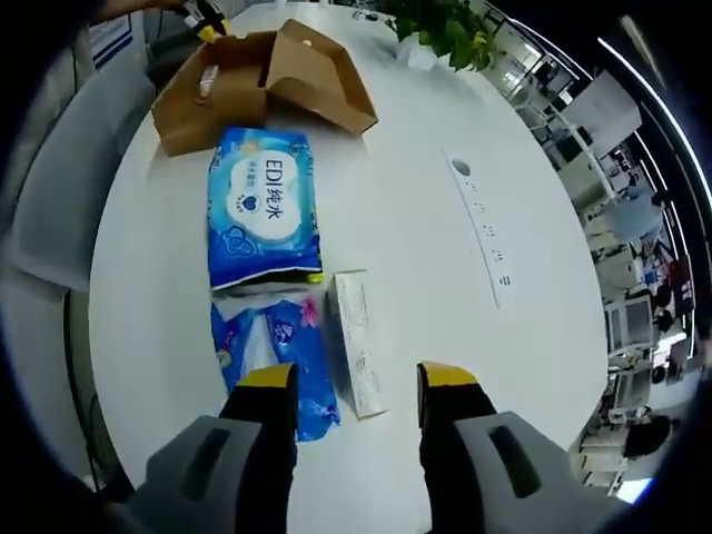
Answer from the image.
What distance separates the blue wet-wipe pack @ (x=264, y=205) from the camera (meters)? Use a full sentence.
From the viewpoint of this photo, the blue wet-wipe pack @ (x=264, y=205) is 0.204m away.

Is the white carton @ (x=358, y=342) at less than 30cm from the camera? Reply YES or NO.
YES

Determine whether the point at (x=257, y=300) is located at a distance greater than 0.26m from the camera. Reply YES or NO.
NO

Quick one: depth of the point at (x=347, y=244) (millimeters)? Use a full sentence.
In this image, the depth of the point at (x=347, y=244) is roughly 262mm.

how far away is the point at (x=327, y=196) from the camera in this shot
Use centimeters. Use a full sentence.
Along the camera's viewing axis, the point at (x=327, y=196) is 27.5cm out.

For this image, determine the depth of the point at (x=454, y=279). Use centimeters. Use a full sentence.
In this image, the depth of the point at (x=454, y=279) is roughly 28.6cm.

